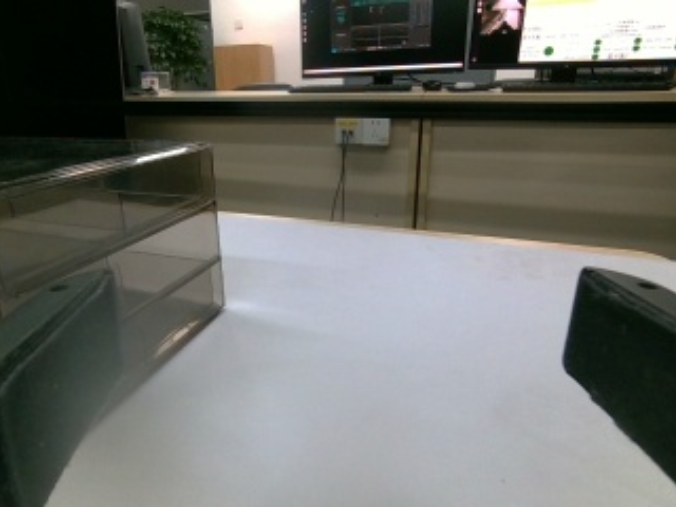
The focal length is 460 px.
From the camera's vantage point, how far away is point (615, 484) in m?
0.22

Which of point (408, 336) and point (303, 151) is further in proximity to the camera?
point (303, 151)

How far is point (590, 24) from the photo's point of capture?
1318 mm

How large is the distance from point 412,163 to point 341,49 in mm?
475

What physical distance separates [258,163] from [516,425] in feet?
4.46

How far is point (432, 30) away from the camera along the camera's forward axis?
1404 millimetres

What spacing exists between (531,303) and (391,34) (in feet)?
4.17

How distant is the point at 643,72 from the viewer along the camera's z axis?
53.58 inches

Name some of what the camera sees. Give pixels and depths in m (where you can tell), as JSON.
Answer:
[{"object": "counter", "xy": [404, 96]}, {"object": "cabinet", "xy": [34, 231], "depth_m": 0.205}]

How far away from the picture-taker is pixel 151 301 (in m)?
0.28

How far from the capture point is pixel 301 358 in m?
0.31

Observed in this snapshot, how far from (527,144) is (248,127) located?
83.0 cm

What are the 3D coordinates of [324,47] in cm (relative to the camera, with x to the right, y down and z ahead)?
(-4.8, -67.8, 150.7)

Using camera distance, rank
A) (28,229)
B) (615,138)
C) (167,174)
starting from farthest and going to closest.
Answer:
1. (615,138)
2. (167,174)
3. (28,229)

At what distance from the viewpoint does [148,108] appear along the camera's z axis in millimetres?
1536

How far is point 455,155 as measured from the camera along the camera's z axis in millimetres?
1321

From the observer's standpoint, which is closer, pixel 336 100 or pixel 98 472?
pixel 98 472

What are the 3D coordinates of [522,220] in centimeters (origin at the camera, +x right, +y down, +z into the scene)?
(51.3, -9.1, 132.6)
